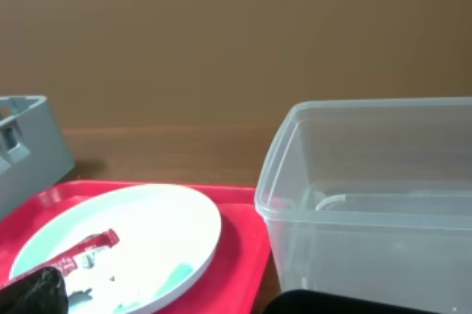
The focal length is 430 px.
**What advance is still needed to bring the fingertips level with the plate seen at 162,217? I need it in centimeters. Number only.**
28.8

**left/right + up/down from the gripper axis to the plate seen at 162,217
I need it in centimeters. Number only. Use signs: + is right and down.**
[-11.3, 18.8]

